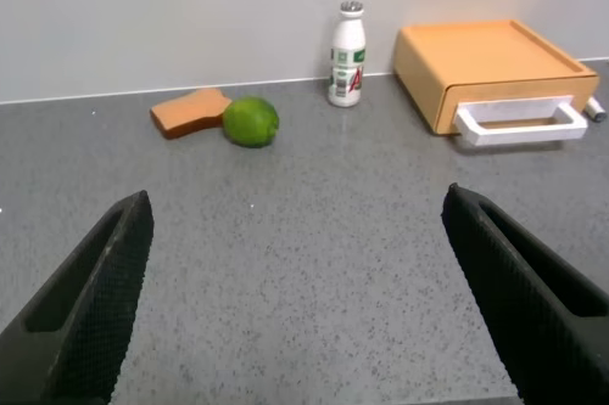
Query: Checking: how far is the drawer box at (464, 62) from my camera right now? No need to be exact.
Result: 55 cm
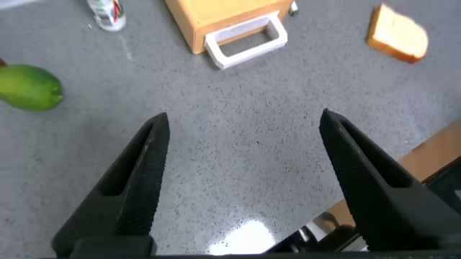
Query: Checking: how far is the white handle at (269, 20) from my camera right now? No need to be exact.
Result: 43 cm
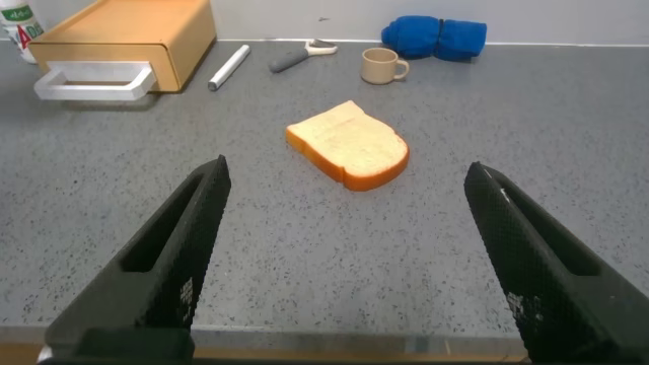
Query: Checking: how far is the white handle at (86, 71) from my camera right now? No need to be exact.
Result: 47 cm
